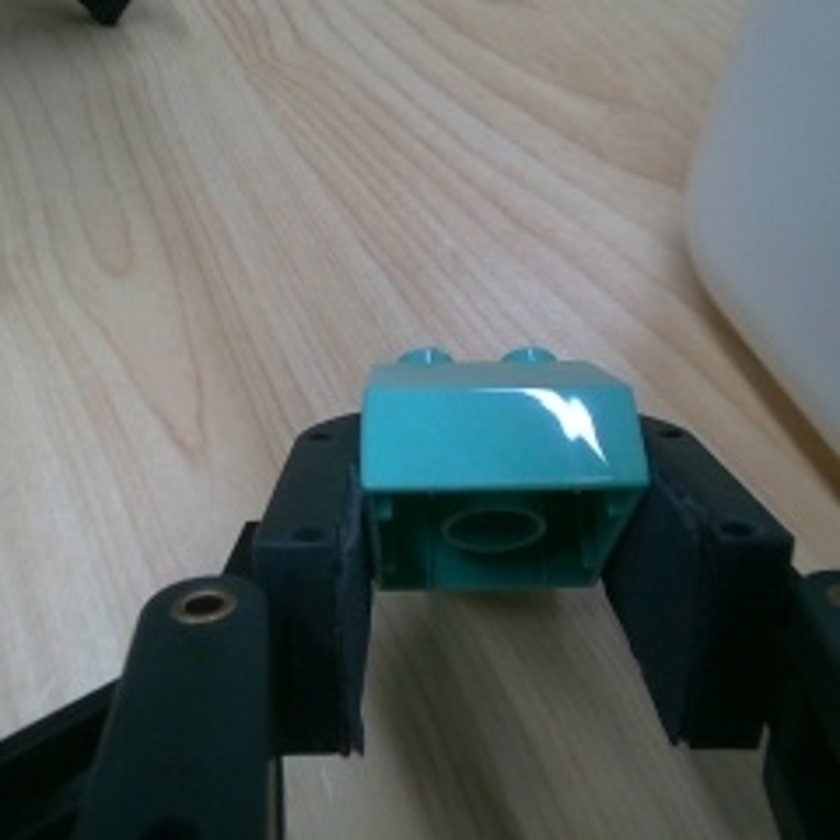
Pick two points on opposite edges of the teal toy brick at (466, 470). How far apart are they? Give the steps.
Actual span ~ 3.1 cm
Opposite edges: (362, 470), (649, 470)
Apparent span = 649 - 362 = 287 px
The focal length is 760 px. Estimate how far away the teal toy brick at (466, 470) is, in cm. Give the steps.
Depth = focal length * actual span / apparent span = 760 * 3.1 / 287 = 8.2 cm
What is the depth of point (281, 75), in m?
0.194
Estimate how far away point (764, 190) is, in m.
0.118
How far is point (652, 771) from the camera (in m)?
0.108
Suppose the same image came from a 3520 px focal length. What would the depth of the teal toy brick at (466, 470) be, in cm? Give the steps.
Depth = focal length * actual span / apparent span = 3520 * 3.1 / 287 = 38.0 cm
